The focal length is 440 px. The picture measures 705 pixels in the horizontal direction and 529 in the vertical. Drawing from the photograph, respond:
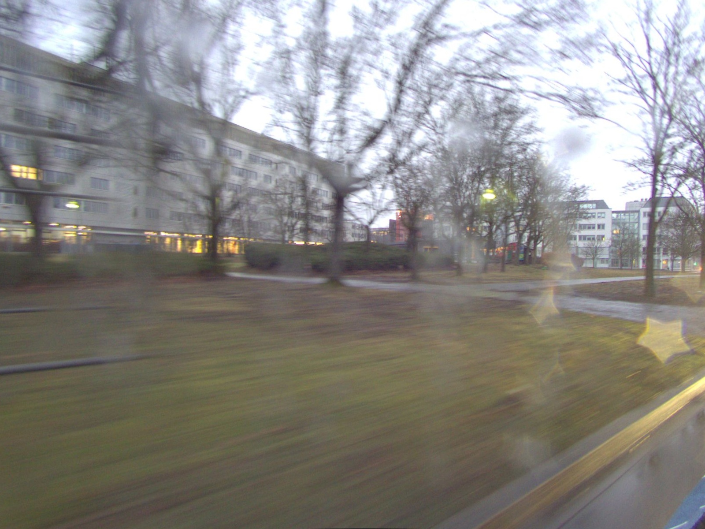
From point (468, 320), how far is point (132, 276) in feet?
38.7

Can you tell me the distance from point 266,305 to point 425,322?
155 inches

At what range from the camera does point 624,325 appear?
28.8 ft

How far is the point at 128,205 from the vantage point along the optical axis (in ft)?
246

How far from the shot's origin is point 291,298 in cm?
1181

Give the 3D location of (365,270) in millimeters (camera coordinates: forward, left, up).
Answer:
(29568, -848, -351)

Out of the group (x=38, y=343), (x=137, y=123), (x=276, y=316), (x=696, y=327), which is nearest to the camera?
(x=137, y=123)

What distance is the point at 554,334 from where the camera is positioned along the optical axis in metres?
7.36

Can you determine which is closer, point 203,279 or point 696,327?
point 696,327

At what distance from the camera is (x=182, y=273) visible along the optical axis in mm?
17248

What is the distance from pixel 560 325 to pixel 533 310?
2316mm

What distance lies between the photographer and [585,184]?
41.0 metres

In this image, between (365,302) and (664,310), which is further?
(664,310)

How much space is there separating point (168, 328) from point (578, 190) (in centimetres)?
4667

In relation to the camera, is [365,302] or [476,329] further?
[365,302]

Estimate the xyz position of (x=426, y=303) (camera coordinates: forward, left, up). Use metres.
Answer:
(11.43, -1.94, -0.99)

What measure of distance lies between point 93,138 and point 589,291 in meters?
18.6

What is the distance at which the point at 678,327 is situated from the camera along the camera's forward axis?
9.84 metres

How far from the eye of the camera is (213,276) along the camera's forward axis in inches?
726

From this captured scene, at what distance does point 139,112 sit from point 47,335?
5.11 metres

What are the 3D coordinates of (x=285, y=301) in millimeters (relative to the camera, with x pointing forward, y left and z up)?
(11093, 1678, -903)

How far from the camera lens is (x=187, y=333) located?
270 inches

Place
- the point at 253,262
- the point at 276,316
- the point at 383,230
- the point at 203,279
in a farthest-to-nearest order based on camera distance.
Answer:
1. the point at 383,230
2. the point at 253,262
3. the point at 203,279
4. the point at 276,316
